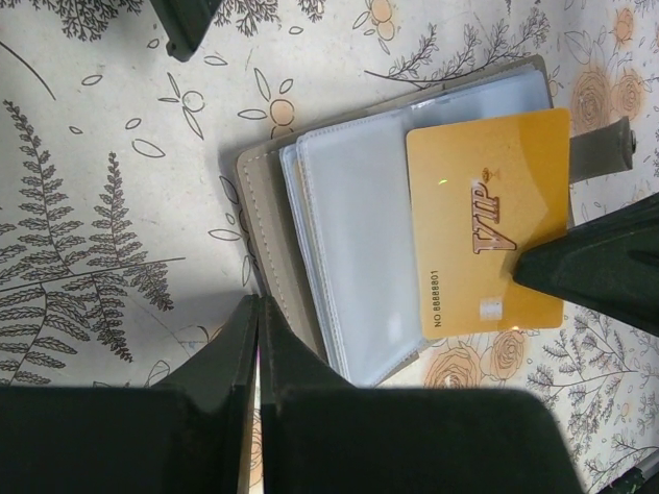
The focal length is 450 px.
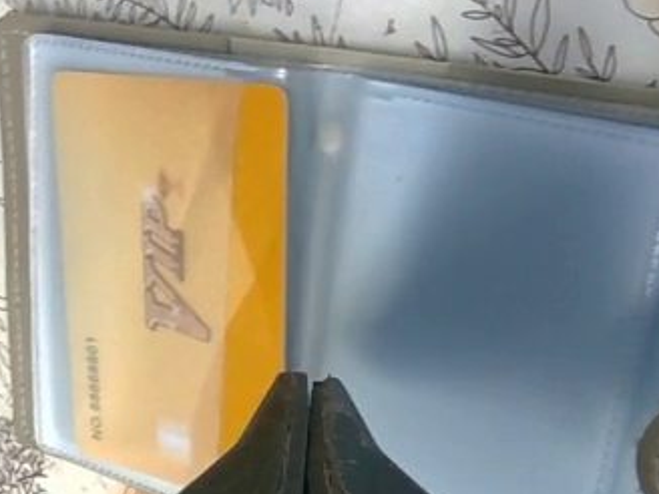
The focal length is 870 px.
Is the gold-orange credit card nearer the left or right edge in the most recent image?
Left.
